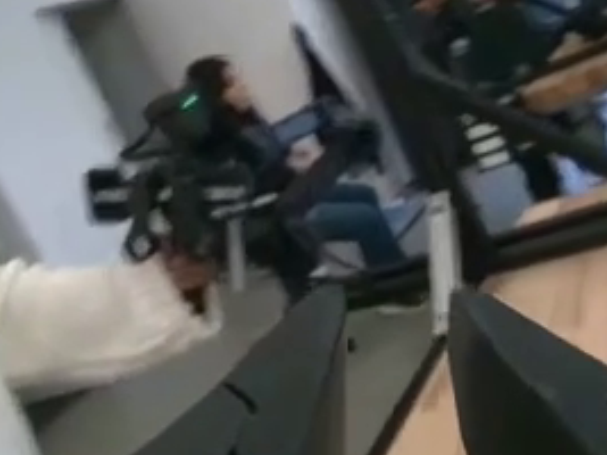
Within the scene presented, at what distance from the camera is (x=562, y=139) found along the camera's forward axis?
0.71 meters

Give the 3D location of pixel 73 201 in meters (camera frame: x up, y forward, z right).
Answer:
(0.151, 4.190, -1.267)

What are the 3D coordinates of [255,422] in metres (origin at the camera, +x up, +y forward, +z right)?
(-0.017, 0.067, -0.004)

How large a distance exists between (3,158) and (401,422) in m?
3.76

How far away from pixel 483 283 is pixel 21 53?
3.97 metres

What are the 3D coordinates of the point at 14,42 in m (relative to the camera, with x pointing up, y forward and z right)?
(1.040, 4.181, -1.607)

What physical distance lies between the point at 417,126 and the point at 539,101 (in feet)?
3.42

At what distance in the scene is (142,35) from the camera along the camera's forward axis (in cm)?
502.1

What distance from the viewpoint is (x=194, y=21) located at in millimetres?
4794

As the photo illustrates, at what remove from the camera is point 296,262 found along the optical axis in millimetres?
935

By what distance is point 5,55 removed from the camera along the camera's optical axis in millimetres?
4124

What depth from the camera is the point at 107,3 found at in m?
4.96

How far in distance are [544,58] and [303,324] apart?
2.01 m

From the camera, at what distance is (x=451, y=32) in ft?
6.77

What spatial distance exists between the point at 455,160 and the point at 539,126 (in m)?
0.10

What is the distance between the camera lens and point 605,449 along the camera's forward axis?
6.3 cm

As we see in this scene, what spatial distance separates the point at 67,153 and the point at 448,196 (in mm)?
3772

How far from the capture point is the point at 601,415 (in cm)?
6.9
